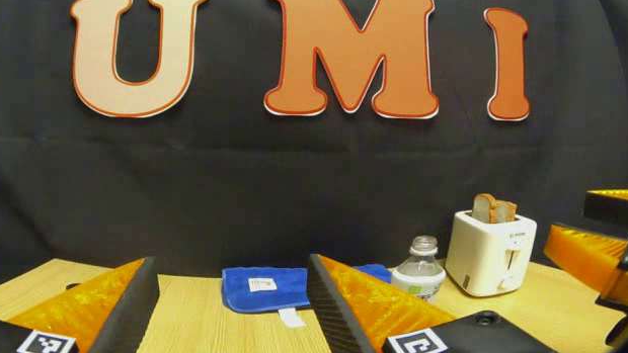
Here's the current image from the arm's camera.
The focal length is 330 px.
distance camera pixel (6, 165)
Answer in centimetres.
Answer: 47.4 cm.
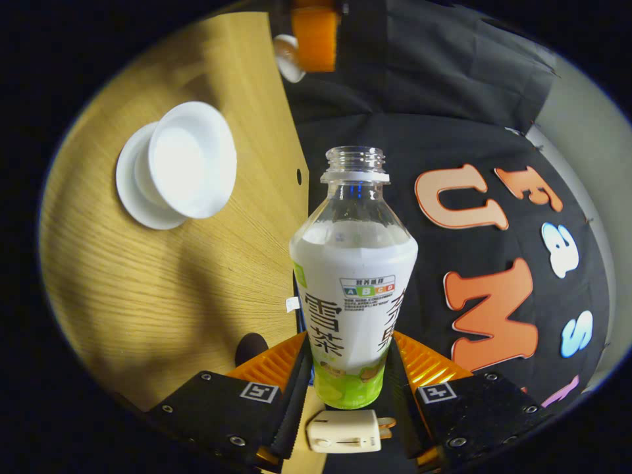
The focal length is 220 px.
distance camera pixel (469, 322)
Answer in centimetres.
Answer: 37.0 cm.
